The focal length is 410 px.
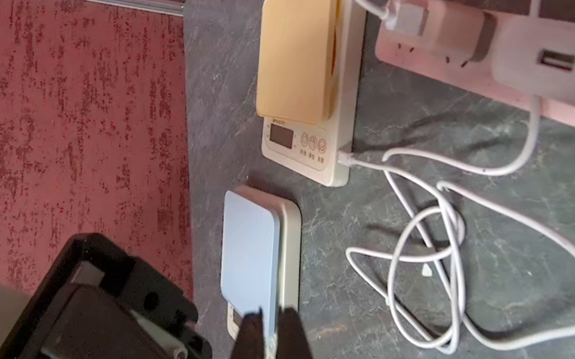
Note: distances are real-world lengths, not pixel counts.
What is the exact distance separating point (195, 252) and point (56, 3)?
50.3 centimetres

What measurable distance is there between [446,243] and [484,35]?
0.137 m

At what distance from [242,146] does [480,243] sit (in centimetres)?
35.4

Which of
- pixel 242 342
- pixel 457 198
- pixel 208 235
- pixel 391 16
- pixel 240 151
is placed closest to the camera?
pixel 242 342

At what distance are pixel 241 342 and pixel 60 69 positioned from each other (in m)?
0.766

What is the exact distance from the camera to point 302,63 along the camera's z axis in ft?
1.247

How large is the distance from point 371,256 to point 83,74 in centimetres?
62.2

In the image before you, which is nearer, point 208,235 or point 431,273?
point 431,273

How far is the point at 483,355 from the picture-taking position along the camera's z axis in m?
0.287

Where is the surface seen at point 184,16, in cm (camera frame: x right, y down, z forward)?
(-20.8, -30.8, 78.0)

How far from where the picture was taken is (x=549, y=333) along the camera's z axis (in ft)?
0.823

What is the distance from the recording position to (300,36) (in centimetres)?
38.3

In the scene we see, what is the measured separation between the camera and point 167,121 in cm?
80.1

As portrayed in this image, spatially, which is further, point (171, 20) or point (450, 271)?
point (171, 20)

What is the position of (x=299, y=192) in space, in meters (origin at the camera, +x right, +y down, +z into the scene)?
(0.011, 0.009, 0.454)

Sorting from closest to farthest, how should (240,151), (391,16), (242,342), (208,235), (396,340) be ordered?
(242,342)
(391,16)
(396,340)
(240,151)
(208,235)

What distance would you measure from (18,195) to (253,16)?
1.542 feet

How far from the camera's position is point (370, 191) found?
0.362m

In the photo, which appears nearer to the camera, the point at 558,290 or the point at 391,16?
the point at 391,16

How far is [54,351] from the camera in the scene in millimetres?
124

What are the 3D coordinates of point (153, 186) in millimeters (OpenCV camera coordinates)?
(-255, 8, 772)

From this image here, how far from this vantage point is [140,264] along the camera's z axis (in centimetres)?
16.5

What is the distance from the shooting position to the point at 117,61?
758 mm
